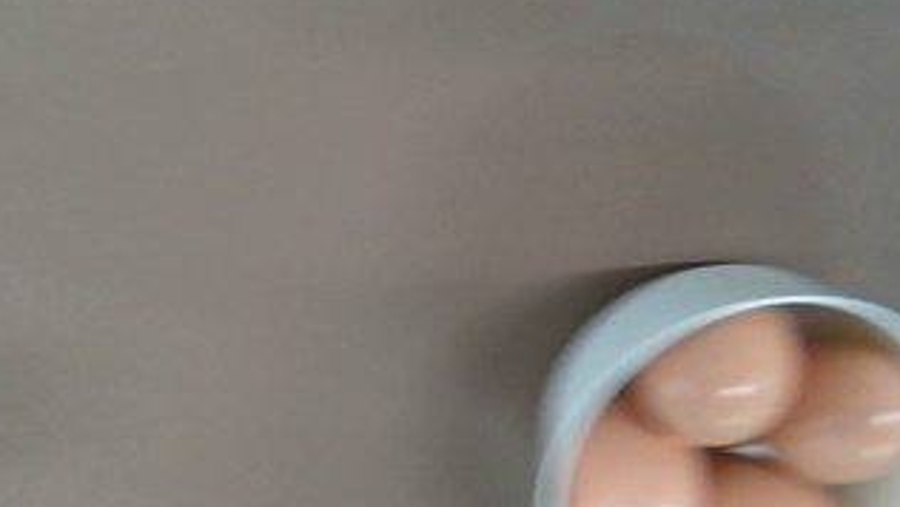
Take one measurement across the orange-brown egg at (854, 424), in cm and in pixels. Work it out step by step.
Real size ≈ 4.0 cm
Opposite edges: (828, 483), (888, 351)
Size in the image = √((888 - 828)² + (483 - 351)²) = 145 px
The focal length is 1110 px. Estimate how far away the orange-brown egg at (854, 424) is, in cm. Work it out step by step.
Distance from the camera = focal length × real size / size in the image = 1110 × 4.0 / 145 = 30.6 cm
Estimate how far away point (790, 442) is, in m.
0.303
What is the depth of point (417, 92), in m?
0.289
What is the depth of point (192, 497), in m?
0.343
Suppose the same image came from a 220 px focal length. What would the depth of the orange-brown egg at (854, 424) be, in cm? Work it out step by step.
Distance from the camera = focal length × real size / size in the image = 220 × 4.0 / 145 = 6.1 cm
